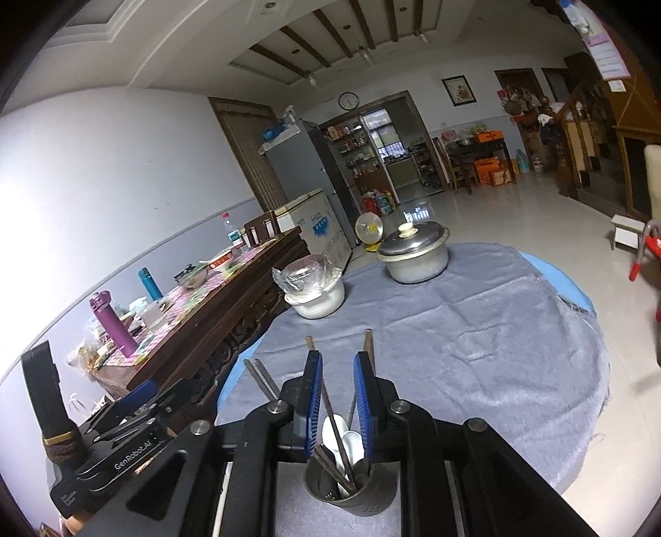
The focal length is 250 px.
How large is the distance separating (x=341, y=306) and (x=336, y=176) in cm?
291.2

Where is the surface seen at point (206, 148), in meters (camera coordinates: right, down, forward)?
(-1.285, -1.437, 2.012)

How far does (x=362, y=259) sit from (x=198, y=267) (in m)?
1.993

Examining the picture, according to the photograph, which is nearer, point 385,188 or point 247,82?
point 247,82

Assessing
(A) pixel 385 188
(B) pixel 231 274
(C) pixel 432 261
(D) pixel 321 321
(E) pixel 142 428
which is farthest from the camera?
(A) pixel 385 188

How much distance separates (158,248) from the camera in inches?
56.56

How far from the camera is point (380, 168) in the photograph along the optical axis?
4.410 m

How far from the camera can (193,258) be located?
172.5 cm

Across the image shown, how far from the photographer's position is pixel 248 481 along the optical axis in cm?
5.0

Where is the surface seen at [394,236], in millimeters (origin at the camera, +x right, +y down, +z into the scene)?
(170, -156, 703)

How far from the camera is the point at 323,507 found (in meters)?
0.251

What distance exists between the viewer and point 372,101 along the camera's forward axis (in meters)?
3.640

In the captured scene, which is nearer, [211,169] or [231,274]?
[231,274]

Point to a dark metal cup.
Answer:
(351, 492)

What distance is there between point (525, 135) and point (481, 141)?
1348mm

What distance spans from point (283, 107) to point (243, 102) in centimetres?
111.1

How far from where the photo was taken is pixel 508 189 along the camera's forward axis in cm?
286.4

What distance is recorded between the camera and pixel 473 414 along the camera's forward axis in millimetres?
287
